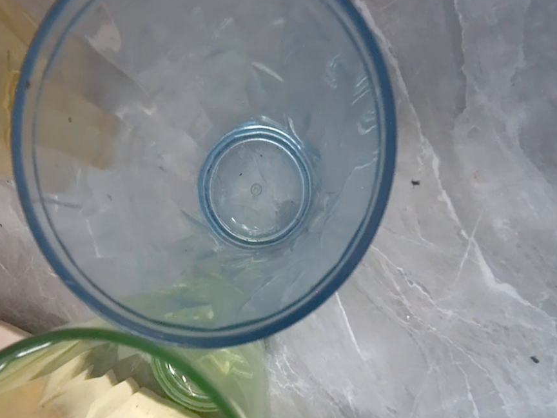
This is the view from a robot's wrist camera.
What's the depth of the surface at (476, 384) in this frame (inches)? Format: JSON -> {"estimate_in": 9}
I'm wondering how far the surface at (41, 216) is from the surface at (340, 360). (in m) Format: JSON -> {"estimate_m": 0.18}
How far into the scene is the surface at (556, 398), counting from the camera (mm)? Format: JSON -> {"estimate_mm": 223}
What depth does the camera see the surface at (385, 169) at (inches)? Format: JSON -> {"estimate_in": 4}
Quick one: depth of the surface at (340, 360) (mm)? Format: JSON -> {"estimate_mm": 229}
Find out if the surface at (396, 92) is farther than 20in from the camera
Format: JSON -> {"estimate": false}
